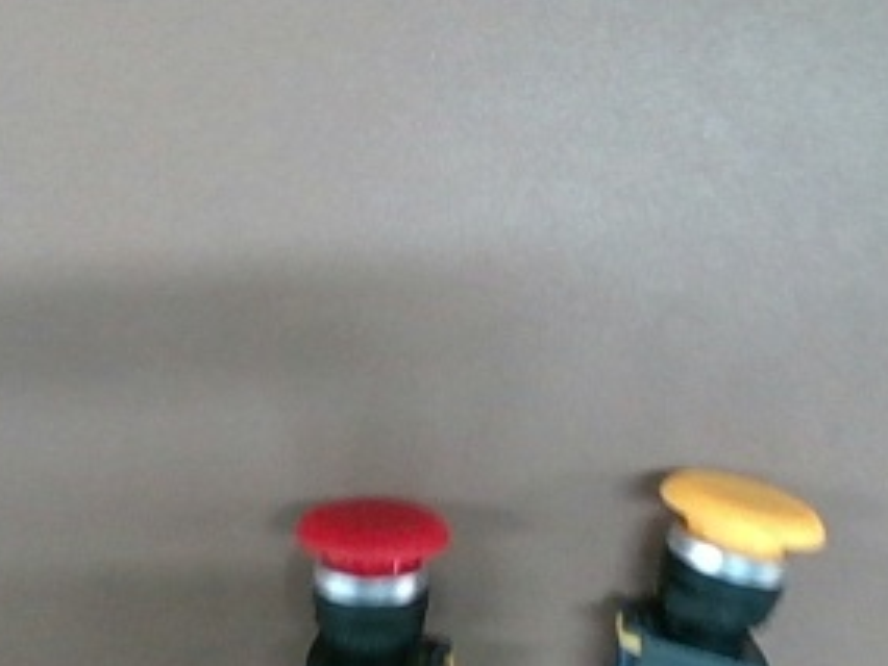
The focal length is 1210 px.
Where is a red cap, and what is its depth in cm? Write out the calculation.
Location: (370, 536)
Endpoints: (298, 536), (448, 536)
Size in pixels = 448 - 298 = 150 px
Real size ≈ 3.7 cm
Depth = focal length · real size / size in pixels = 1210 · 3.7 / 150 = 29.8 cm
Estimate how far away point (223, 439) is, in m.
0.322
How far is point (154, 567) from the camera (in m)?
0.329
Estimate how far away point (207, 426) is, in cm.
32.2
